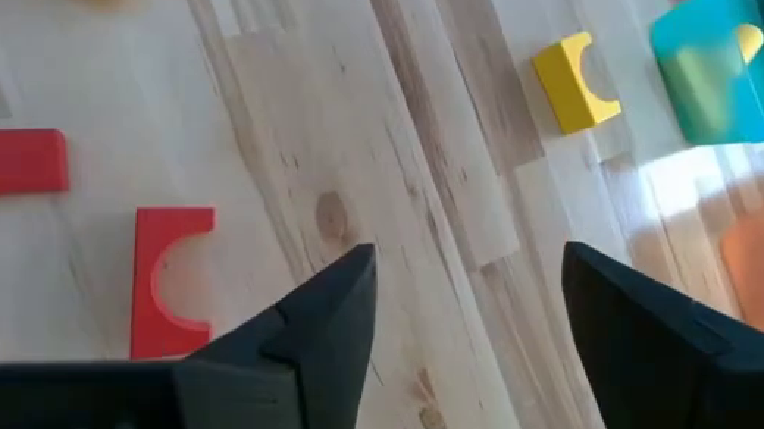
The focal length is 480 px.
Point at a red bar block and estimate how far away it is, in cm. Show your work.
Location: (6, 160)
Opposite edges: (7, 129), (9, 192)
Size in pixels = √((9 - 7)² + (192 - 129)²) = 63 px
True size ≈ 2.5 cm
Depth = focal length × true size / size in pixels = 480 × 2.5 / 63 = 19.0 cm
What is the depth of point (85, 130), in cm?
21.3
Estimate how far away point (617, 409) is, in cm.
8.1
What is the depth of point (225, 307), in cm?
22.8
